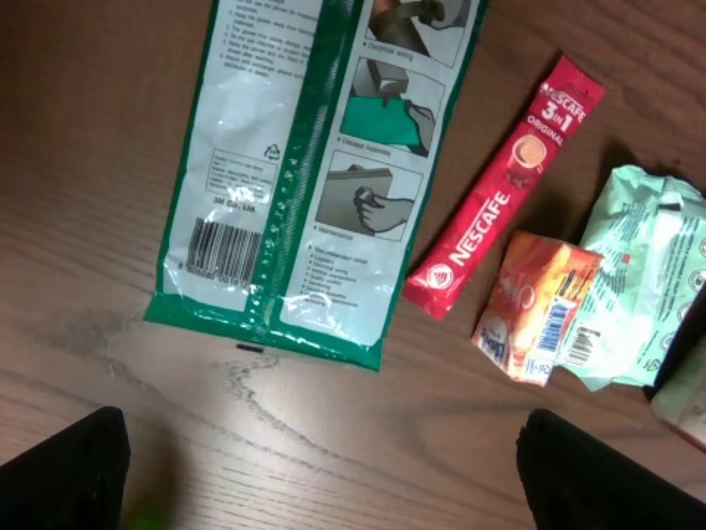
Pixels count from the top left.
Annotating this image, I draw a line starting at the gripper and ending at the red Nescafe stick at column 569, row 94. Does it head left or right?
right
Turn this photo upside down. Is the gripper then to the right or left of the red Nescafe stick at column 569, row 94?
right
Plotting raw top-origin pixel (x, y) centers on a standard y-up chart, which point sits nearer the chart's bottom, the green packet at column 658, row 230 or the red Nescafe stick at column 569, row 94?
the red Nescafe stick
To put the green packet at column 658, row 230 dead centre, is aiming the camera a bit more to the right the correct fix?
yes
